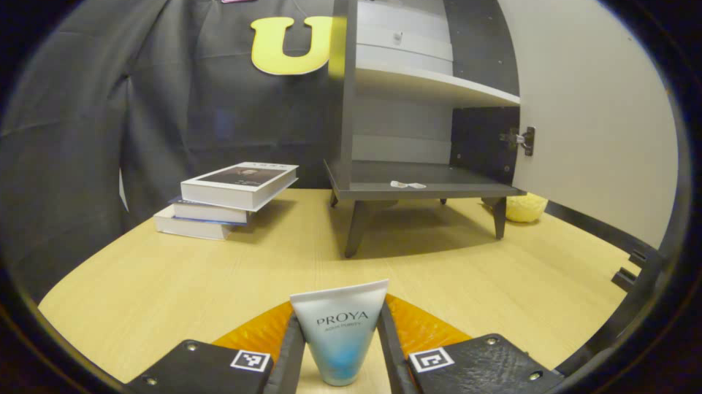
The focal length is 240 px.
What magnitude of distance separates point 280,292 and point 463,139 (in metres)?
0.577

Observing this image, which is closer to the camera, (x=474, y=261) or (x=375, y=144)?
(x=474, y=261)

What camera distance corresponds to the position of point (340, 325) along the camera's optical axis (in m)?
0.109

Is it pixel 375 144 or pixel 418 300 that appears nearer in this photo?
pixel 418 300

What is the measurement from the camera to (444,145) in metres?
0.616

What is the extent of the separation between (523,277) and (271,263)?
434 mm

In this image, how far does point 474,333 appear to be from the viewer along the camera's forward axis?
208 mm

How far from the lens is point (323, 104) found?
29.05 inches

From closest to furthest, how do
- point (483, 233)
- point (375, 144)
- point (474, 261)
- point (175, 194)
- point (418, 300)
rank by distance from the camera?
point (418, 300) → point (474, 261) → point (483, 233) → point (375, 144) → point (175, 194)

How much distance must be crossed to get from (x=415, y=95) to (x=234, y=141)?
1.987 feet

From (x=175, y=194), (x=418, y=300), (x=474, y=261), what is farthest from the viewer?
(x=175, y=194)

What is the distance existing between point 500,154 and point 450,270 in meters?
0.298

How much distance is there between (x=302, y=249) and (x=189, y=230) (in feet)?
0.752

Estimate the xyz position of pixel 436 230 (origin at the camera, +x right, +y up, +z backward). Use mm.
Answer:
(194, -87, -500)

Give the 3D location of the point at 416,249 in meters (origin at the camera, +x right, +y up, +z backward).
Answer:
(0.123, -0.113, -0.420)

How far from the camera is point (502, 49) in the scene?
338 millimetres

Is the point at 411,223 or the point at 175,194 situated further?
the point at 175,194

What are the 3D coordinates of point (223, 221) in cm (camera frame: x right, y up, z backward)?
(-22.7, -5.3, -37.2)

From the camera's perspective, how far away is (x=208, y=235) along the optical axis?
381 mm

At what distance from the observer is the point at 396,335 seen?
0.090m

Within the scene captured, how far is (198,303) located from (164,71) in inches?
36.78

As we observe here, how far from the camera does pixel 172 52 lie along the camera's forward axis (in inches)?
21.04

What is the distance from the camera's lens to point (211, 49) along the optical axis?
1.941 feet
